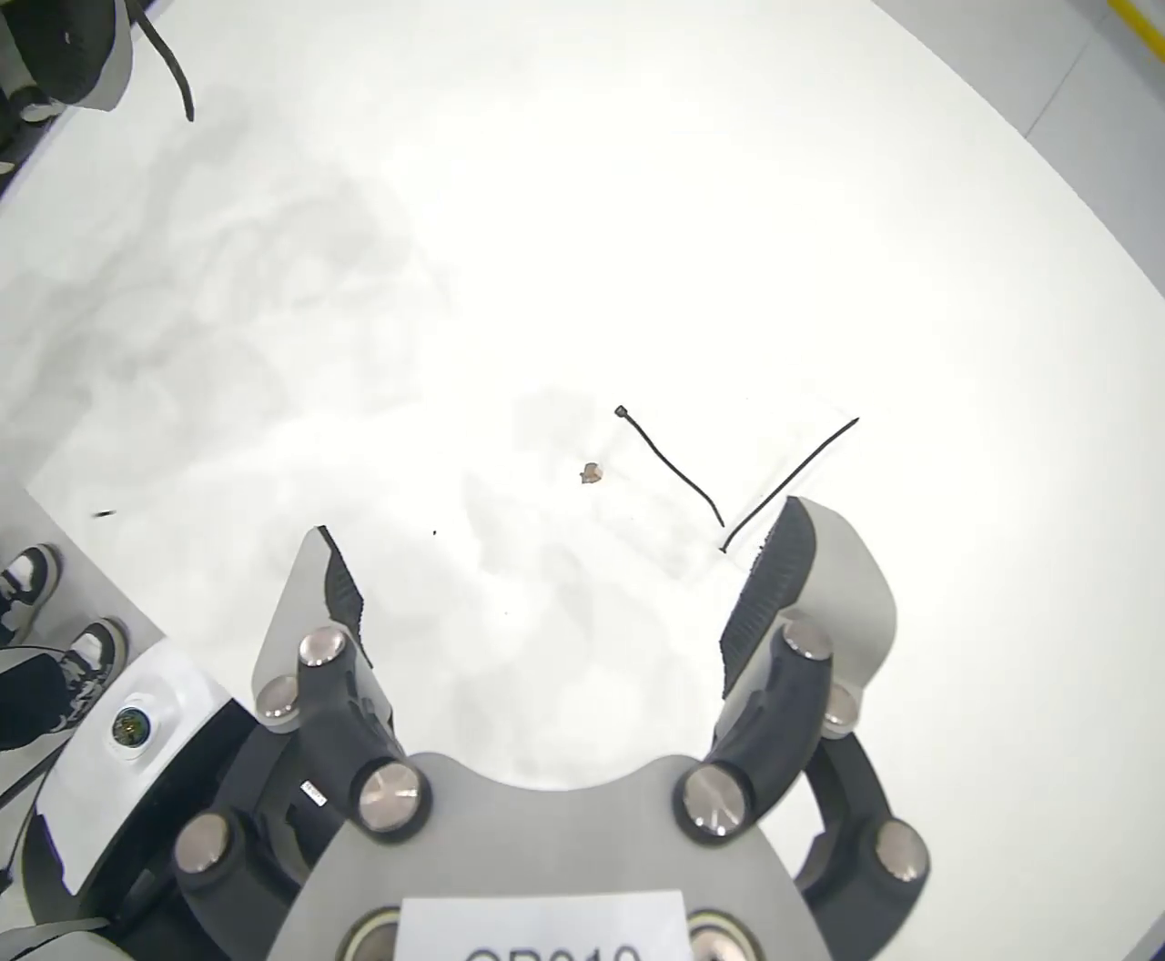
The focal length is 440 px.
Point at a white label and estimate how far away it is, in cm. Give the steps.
Location: (644, 925)
Endpoints: (400, 925), (686, 925)
Size in pixels = 686 - 400 = 286 px
Physical size: about 3.1 cm
Depth = focal length * physical size / size in pixels = 440 * 3.1 / 286 = 4.8 cm
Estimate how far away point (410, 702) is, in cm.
25.3
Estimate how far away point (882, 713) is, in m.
0.254
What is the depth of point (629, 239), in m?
0.261
